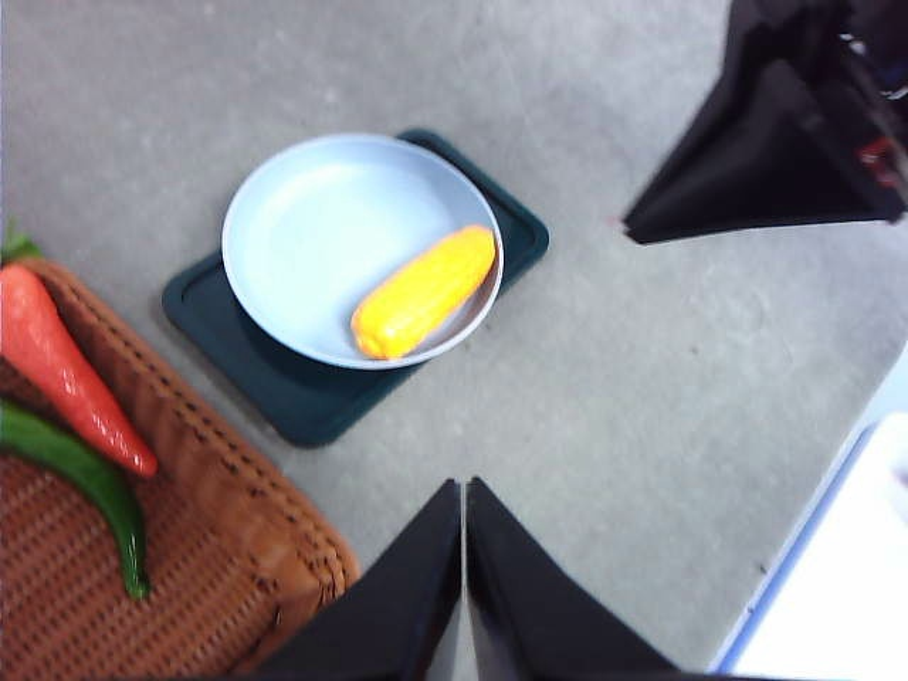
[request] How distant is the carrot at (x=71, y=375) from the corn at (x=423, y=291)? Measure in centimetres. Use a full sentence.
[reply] In the real scene, the corn at (x=423, y=291) and the carrot at (x=71, y=375) are separated by 22.2 centimetres, point to point.
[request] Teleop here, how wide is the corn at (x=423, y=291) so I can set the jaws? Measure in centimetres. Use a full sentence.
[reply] To grasp the corn at (x=423, y=291), the gripper must open about 5.1 centimetres.
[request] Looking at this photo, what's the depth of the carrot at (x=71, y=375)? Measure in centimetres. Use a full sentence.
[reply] Seen from the camera, the carrot at (x=71, y=375) lies at a depth of 37.8 centimetres.
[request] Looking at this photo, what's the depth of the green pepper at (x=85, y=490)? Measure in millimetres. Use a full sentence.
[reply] The green pepper at (x=85, y=490) lies at roughly 366 millimetres from the camera.
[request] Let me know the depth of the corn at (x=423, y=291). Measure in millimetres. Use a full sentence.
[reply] Relative to the camera, the corn at (x=423, y=291) sits at a depth of 458 millimetres.
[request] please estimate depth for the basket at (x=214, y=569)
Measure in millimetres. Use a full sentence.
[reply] From where the picture was taken, the basket at (x=214, y=569) is about 377 millimetres away.
